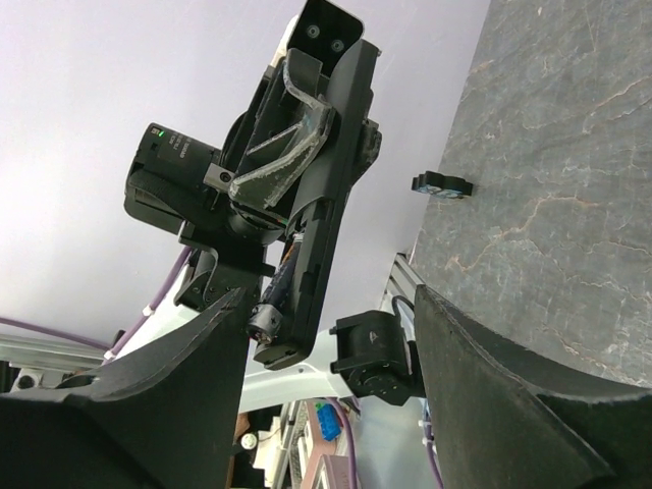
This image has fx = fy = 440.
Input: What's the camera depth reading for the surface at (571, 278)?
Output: The depth of the surface at (571, 278) is 14.7 inches.
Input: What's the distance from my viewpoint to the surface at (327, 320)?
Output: The camera sees the surface at (327, 320) at a depth of 32.3 inches.
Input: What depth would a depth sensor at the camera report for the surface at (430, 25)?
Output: Seen from the camera, the surface at (430, 25) lies at a depth of 26.4 inches.
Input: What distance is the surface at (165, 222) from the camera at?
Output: The distance between the lens and the surface at (165, 222) is 13.0 inches.
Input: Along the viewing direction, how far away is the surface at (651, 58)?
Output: The surface at (651, 58) has a depth from the camera of 13.3 inches.
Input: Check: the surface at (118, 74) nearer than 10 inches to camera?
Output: Nope.
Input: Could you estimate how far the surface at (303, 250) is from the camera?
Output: The camera is separated from the surface at (303, 250) by 6.0 inches.
